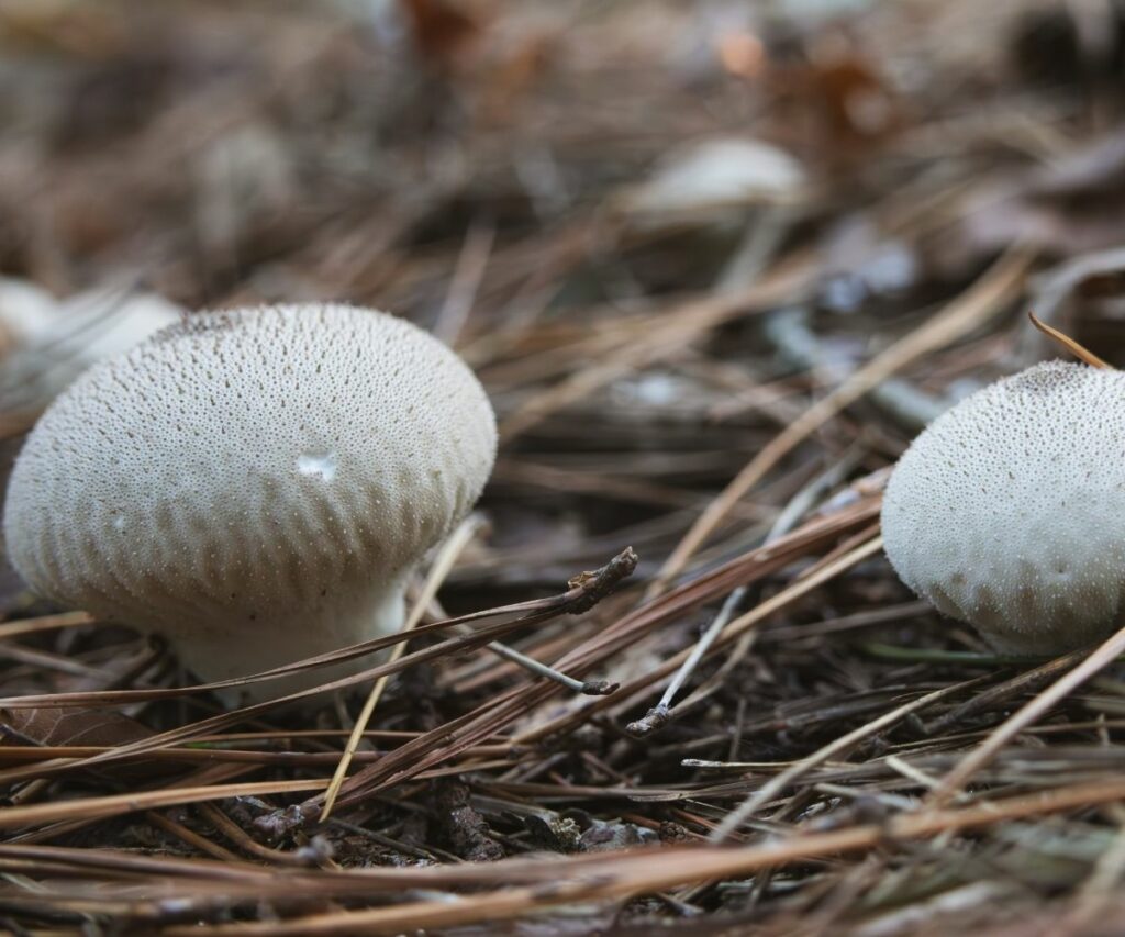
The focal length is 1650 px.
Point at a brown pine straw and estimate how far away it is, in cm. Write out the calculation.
Position in the image: (855, 388)
Edges: (649, 591), (1031, 253)
Span in pixels = √((1031 - 649)² + (591 - 253)²) = 510 px
Real span ≈ 5.4 cm
Depth = focal length · real span / span in pixels = 1650 · 5.4 / 510 = 17.5 cm
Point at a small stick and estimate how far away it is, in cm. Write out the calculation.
Position in the image: (741, 594)
Edges: (637, 736), (853, 448)
Span in pixels = √((853 - 637)² + (736 - 448)²) = 360 px
Real span ≈ 3.1 cm
Depth = focal length · real span / span in pixels = 1650 · 3.1 / 360 = 14.2 cm
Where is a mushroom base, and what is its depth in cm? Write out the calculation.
Position in the image: (288, 647)
Edges: (187, 667), (401, 624)
Span in pixels = √((401 - 187)² + (667 - 624)²) = 218 px
Real span ≈ 1.8 cm
Depth = focal length · real span / span in pixels = 1650 · 1.8 / 218 = 13.6 cm
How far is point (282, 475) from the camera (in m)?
0.12
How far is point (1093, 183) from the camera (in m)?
0.19
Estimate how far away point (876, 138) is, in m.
0.23
